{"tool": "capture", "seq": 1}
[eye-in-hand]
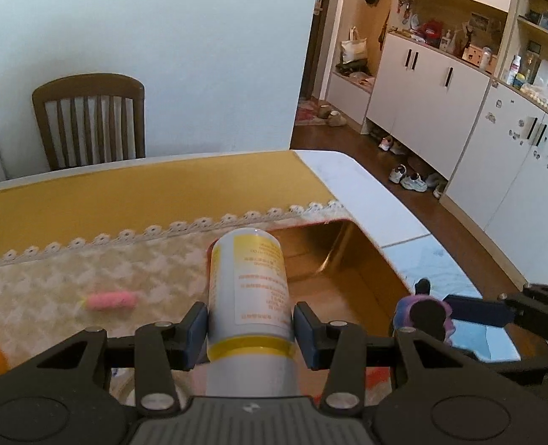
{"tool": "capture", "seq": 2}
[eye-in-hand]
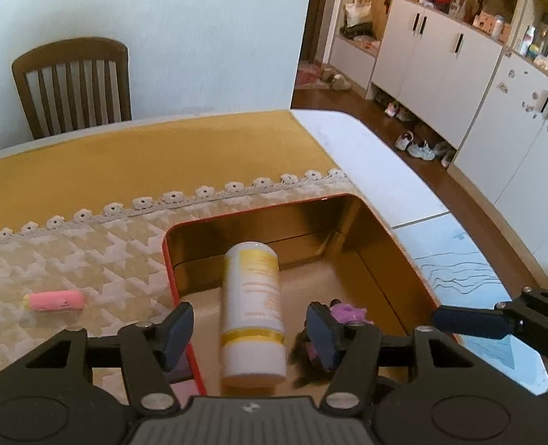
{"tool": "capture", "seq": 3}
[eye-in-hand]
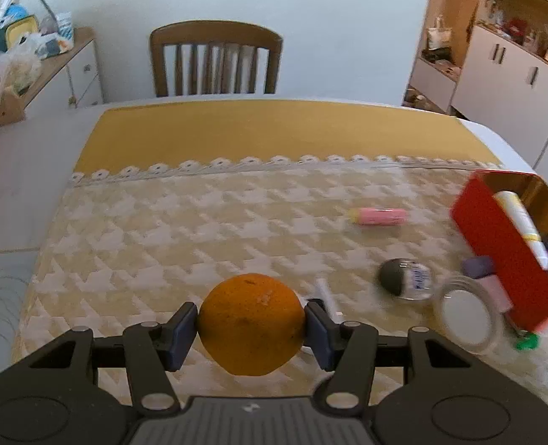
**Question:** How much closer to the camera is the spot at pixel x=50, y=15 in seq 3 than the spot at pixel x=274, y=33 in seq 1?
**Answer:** 0.466m.

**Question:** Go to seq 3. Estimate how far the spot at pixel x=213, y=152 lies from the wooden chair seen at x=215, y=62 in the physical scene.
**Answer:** Approximately 0.822m.

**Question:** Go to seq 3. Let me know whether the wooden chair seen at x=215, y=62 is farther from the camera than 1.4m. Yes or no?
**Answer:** No.

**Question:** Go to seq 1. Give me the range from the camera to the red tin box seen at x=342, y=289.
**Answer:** Approximately 0.387m.

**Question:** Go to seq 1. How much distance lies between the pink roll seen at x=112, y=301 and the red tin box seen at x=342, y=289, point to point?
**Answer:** Approximately 0.274m.

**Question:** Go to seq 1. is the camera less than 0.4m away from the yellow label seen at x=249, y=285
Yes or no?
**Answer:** Yes.

